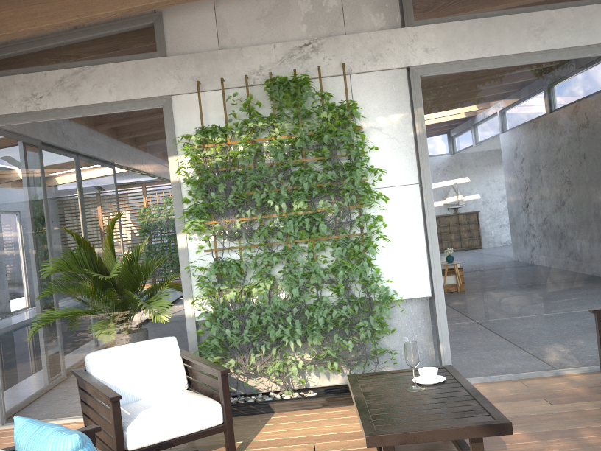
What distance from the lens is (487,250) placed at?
216 inches

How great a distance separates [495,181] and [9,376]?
442 centimetres

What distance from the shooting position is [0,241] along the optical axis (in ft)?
18.0

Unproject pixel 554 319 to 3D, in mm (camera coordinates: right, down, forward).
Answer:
(2086, 773, 5492)

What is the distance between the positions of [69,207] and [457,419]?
366 centimetres

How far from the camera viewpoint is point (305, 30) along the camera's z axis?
17.9 feet

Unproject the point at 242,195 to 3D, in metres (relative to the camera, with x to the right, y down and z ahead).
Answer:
(-0.47, -0.24, 5.29)

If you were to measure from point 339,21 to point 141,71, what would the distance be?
171 centimetres

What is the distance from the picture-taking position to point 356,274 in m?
5.25

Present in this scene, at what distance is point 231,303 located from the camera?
532cm

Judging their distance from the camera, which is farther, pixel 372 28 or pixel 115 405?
pixel 372 28

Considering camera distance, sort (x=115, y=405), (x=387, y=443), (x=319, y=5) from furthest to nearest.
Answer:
(x=319, y=5)
(x=115, y=405)
(x=387, y=443)

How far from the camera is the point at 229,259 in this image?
17.4 ft

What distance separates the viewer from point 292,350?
5218 mm

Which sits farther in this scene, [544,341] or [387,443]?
[544,341]

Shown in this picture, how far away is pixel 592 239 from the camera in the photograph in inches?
216

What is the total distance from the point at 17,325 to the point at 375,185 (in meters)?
3.25

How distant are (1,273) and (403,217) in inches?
135

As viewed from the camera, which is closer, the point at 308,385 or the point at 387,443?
the point at 387,443

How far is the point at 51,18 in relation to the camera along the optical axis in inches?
193

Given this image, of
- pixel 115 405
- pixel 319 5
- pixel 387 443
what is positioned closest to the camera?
pixel 387 443

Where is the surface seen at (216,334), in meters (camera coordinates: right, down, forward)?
(-0.68, 0.88, 5.29)

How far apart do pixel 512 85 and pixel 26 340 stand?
15.1 ft
